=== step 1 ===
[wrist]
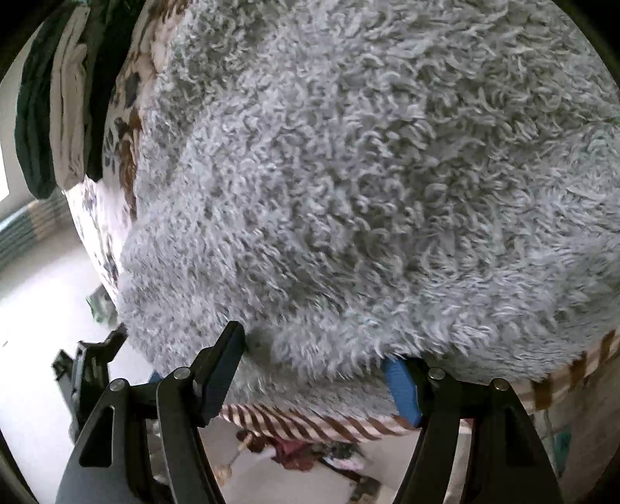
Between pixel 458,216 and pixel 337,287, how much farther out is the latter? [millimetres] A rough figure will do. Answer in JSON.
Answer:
{"result_mm": 28}
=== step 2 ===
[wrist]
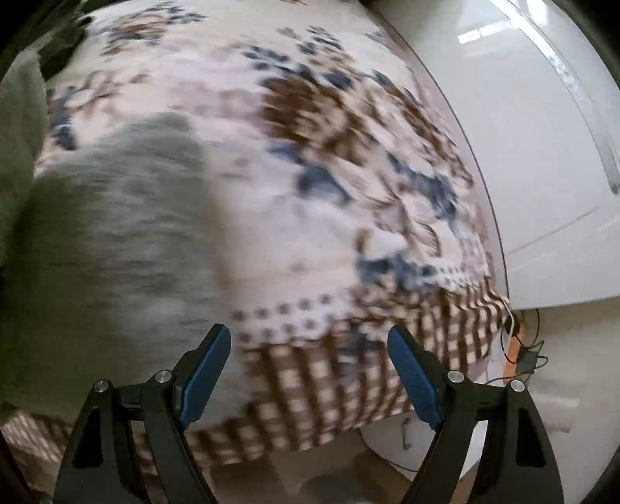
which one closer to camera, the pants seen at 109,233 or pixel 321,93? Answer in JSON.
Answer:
{"result": "pants seen at 109,233"}
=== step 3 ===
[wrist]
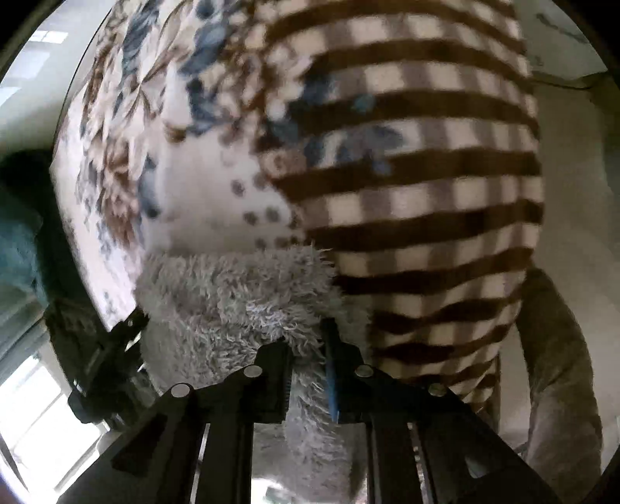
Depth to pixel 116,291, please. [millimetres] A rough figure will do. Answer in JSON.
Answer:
{"result_mm": 396}
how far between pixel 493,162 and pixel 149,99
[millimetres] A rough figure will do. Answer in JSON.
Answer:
{"result_mm": 299}
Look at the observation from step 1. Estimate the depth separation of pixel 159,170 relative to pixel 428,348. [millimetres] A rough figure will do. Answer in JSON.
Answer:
{"result_mm": 56}
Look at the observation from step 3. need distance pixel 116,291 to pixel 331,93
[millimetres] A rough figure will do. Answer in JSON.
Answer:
{"result_mm": 523}
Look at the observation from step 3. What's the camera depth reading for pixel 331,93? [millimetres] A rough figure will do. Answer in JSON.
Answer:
{"result_mm": 115}
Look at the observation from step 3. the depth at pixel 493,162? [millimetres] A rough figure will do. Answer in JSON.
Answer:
{"result_mm": 98}
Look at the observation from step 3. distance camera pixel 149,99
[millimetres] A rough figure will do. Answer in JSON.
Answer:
{"result_mm": 169}
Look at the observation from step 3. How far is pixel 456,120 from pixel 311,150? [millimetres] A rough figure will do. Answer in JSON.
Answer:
{"result_mm": 86}
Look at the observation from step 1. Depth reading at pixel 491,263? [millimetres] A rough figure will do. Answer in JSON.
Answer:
{"result_mm": 70}
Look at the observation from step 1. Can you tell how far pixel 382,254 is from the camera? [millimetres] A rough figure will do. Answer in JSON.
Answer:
{"result_mm": 86}
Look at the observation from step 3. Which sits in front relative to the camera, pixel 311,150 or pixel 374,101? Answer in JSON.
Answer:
{"result": "pixel 374,101"}
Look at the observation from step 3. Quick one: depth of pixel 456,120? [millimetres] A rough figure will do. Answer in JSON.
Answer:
{"result_mm": 97}
